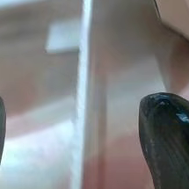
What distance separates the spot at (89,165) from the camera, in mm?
136 mm.
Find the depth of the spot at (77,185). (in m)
I'd estimate 0.132 m.
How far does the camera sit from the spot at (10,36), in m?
0.194 m, roughly.
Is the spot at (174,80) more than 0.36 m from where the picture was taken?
No.
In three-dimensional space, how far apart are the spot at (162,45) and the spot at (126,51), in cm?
About 1.6 cm apart.
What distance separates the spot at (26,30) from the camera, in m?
The camera is 0.194 m from the spot at (26,30).
